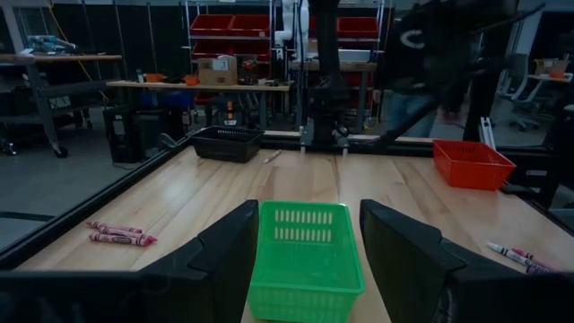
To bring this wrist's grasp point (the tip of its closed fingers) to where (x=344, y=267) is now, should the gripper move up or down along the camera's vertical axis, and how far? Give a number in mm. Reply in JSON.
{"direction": "down", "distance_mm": 93}

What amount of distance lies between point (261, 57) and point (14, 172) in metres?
2.693

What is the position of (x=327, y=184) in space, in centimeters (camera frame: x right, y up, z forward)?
(7.6, -3.9, 56.8)

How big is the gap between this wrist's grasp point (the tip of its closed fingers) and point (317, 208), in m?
0.267

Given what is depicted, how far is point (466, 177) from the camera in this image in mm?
552

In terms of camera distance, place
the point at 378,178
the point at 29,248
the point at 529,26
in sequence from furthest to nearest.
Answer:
the point at 529,26
the point at 378,178
the point at 29,248

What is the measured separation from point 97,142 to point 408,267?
3.963m

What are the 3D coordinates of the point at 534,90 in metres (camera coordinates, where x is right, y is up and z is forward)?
(3.366, 1.016, 3.943)

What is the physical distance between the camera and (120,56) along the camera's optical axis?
3427 mm

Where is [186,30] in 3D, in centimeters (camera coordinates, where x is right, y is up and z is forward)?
(-128.1, 166.0, 359.7)

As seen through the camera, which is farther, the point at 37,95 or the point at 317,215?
the point at 37,95

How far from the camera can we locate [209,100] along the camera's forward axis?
2854 mm

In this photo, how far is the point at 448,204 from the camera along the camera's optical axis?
0.501 metres

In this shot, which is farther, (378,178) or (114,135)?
(114,135)

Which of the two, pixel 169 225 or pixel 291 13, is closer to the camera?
pixel 169 225

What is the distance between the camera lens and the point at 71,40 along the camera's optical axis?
3581 millimetres

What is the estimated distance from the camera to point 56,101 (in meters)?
3.121

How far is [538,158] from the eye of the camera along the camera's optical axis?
0.691 m

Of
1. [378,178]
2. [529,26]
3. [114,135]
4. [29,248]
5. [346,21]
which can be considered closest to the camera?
[29,248]

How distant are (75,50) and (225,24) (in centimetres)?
176.2

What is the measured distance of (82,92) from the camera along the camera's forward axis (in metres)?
3.060

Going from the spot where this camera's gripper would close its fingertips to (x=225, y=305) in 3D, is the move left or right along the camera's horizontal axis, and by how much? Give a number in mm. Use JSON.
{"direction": "left", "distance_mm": 24}

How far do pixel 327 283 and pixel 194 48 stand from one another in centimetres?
377.0

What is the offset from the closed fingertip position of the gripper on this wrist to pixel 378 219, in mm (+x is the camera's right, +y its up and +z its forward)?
(17, 2, -20)

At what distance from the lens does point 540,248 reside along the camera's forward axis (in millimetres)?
386

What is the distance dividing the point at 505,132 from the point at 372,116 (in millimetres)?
1758

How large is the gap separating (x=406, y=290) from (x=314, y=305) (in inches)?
7.85
